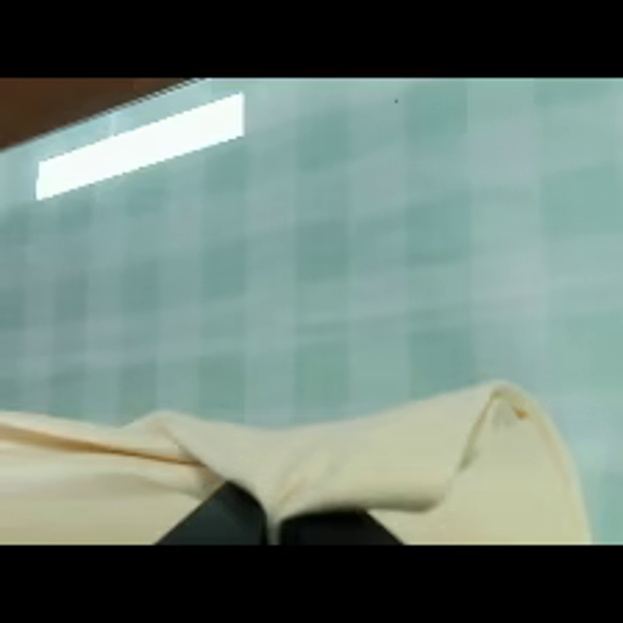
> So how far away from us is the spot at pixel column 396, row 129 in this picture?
43.3 cm
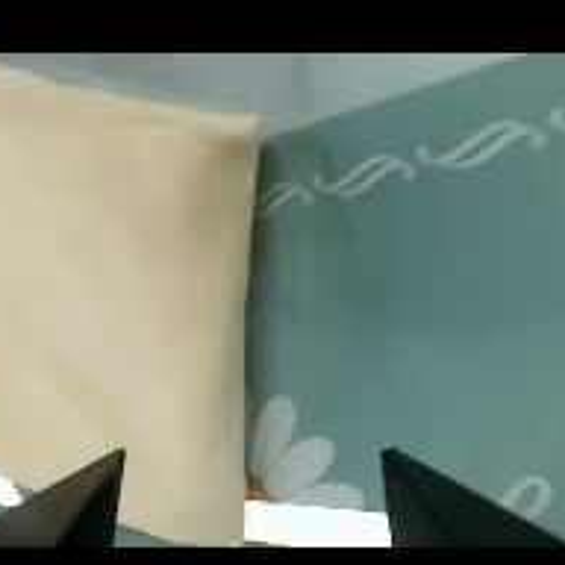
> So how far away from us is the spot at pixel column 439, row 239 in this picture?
19.6 cm
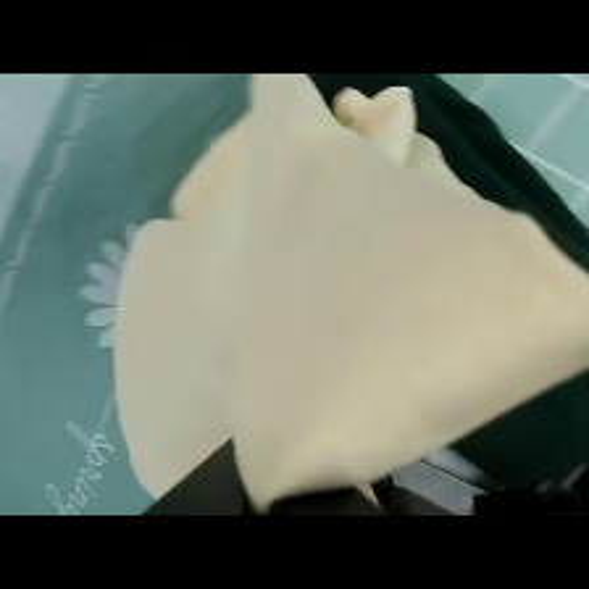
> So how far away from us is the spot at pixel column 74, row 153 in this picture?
46.1 cm
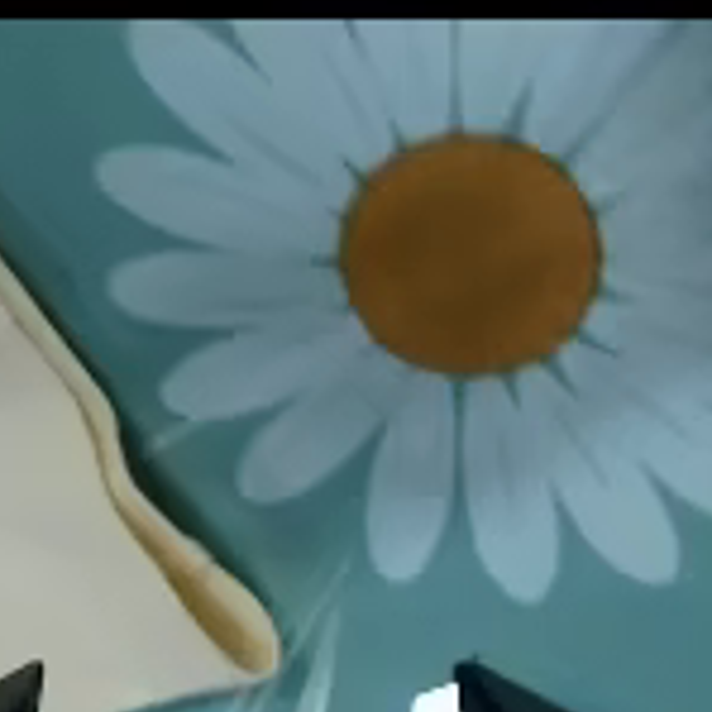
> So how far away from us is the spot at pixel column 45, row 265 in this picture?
19.8 cm
